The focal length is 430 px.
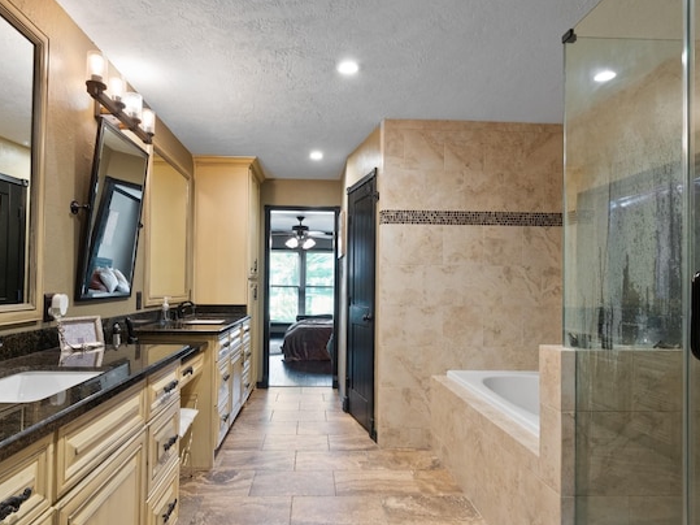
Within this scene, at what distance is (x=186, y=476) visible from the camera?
2.65 m

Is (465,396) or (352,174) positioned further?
(352,174)

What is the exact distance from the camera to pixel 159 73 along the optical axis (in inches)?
101

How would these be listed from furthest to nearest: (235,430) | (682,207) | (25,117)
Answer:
(235,430) → (25,117) → (682,207)

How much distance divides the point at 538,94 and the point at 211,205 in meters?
2.97

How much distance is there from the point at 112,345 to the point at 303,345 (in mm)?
4685

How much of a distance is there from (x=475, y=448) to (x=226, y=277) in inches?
111

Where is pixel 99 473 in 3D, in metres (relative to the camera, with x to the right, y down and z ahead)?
(-0.73, 0.61, 1.20)

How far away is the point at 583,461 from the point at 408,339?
1765 mm

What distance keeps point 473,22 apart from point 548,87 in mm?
989

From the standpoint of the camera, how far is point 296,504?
2321mm

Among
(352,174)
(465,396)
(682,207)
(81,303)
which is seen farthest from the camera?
(352,174)

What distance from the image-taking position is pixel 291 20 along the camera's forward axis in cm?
210

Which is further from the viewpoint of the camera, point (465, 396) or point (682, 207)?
point (465, 396)

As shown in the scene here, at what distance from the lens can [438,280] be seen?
3394 millimetres

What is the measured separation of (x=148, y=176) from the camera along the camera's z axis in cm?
305

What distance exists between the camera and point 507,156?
11.5 feet

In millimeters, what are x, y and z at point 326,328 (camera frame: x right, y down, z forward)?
(-385, 1052, 6897)

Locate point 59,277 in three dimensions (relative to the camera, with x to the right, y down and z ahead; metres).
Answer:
(-1.36, 0.07, 1.95)

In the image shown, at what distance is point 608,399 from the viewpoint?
1.64 m

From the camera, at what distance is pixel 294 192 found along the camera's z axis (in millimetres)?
5188

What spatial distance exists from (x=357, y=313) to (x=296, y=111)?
5.87 ft

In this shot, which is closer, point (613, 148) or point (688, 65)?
point (688, 65)
